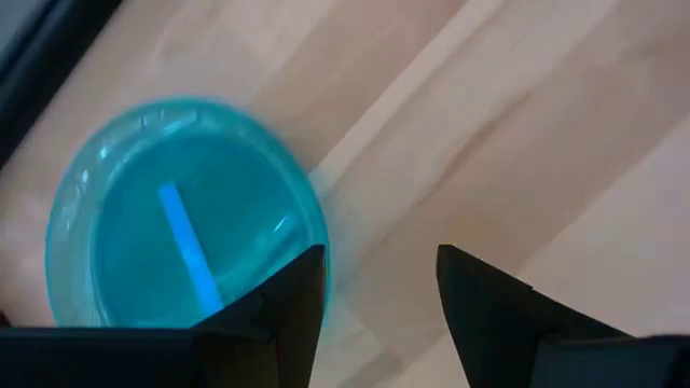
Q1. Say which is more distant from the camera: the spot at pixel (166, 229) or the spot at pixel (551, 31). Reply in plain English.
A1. Of the spot at pixel (166, 229) and the spot at pixel (551, 31), the one with the larger depth is the spot at pixel (166, 229).

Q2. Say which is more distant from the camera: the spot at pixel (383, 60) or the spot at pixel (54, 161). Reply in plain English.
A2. Of the spot at pixel (383, 60) and the spot at pixel (54, 161), the one with the larger depth is the spot at pixel (54, 161).

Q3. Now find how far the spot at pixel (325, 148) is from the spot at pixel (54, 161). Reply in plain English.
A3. The real-world distance between the spot at pixel (54, 161) and the spot at pixel (325, 148) is approximately 0.168 meters.

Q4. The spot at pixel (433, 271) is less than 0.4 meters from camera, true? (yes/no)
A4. yes

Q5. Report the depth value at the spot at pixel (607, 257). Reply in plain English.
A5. From the lens, the spot at pixel (607, 257) is about 0.138 meters away.

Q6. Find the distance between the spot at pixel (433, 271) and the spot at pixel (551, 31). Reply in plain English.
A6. Measured in 3D, the distance from the spot at pixel (433, 271) to the spot at pixel (551, 31) is 0.112 meters.

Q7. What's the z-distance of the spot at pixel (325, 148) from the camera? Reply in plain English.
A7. Seen from the camera, the spot at pixel (325, 148) lies at a depth of 0.166 meters.

